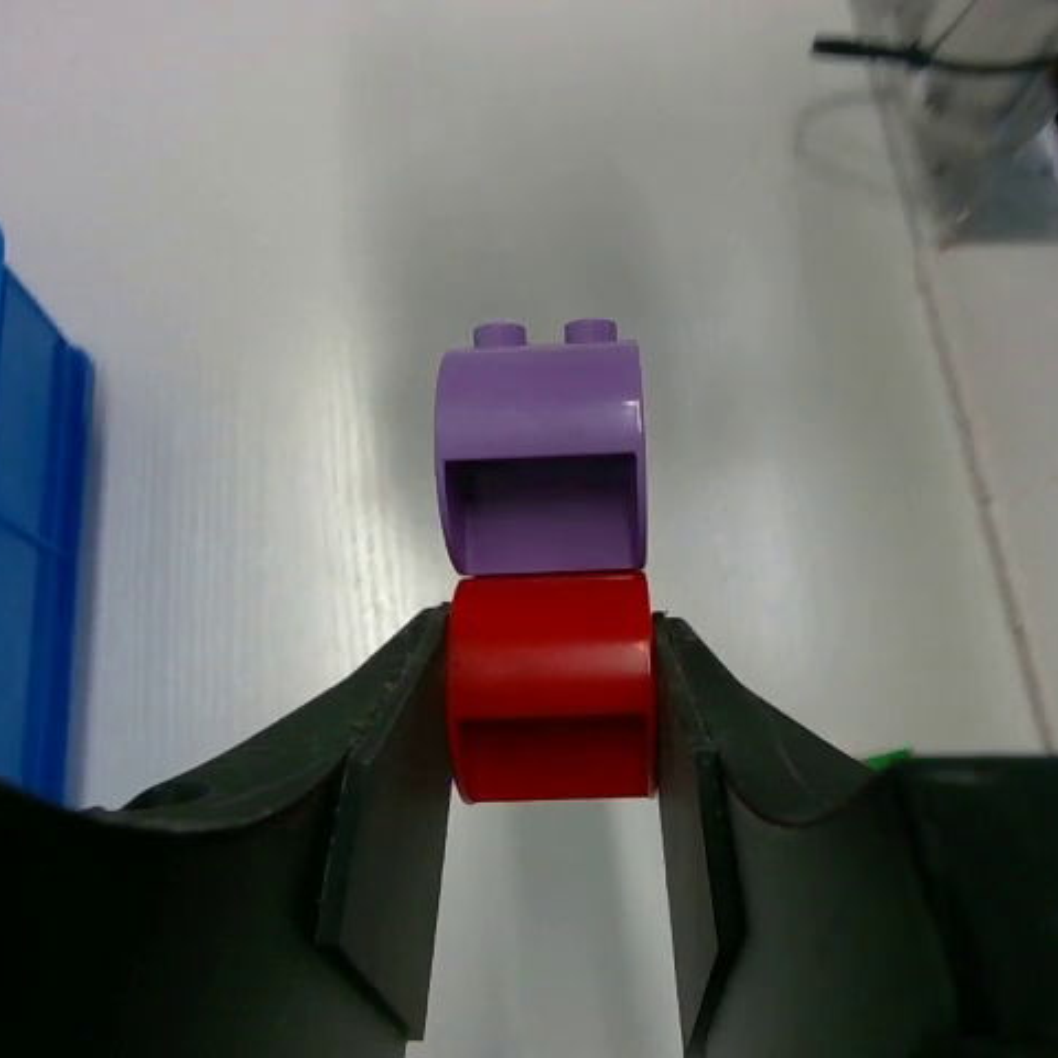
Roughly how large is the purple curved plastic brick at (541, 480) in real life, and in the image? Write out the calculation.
True span ≈ 3.7 cm
Endpoints: (537, 345), (544, 572)
Apparent span = √((544 − 537)² + (572 − 345)²) = 227 px
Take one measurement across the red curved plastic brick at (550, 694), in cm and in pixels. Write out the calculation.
True span ≈ 3.8 cm
Endpoints: (546, 576), (554, 798)
Apparent span = √((554 − 546)² + (798 − 576)²) = 222 px
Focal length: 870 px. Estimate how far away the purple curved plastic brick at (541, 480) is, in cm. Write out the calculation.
Depth = focal length × true span / apparent span = 870 × 3.7 / 227 = 14.2 cm
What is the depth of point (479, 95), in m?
0.40
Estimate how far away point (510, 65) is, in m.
0.41
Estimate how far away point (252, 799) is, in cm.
7.3
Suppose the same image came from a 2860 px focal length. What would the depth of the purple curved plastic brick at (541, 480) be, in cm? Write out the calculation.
Depth = focal length × true span / apparent span = 2860 × 3.7 / 227 = 46.6 cm
